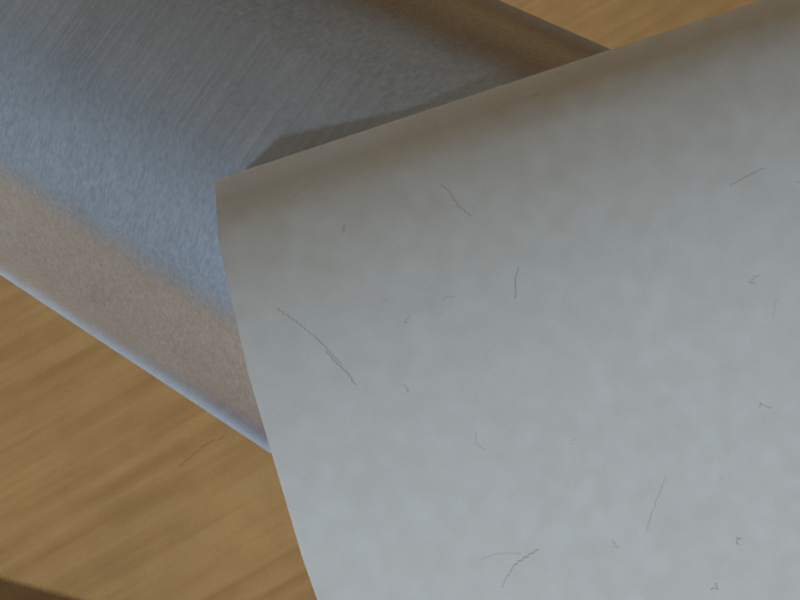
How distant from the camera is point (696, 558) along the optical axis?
219 millimetres

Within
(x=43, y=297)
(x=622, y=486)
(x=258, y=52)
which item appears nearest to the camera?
(x=622, y=486)

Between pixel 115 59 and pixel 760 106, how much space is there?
9.3cm

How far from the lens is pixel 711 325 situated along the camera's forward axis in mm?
219

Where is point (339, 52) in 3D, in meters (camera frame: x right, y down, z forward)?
(-0.008, -0.031, 0.268)

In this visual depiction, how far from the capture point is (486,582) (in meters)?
0.219

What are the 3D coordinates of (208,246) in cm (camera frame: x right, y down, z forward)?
(-2.4, -0.7, 26.8)

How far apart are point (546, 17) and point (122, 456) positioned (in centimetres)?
21.7

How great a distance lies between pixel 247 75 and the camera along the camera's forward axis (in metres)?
0.271

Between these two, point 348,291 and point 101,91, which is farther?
point 101,91

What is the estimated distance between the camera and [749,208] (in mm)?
222

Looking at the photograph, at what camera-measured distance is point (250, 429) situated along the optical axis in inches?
11.18

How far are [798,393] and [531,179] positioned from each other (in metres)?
0.038

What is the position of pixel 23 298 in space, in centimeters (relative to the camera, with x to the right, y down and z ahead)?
(-13.5, -0.1, 76.6)

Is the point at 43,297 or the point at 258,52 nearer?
the point at 258,52

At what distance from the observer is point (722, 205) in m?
0.223

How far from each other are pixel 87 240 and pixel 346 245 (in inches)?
2.56

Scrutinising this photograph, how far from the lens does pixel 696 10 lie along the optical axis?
0.764 meters

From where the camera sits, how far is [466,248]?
0.227 meters

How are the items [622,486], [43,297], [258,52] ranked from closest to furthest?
[622,486], [258,52], [43,297]

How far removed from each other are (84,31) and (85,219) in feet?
0.083

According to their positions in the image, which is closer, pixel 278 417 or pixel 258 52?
pixel 278 417

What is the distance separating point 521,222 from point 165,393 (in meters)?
0.533
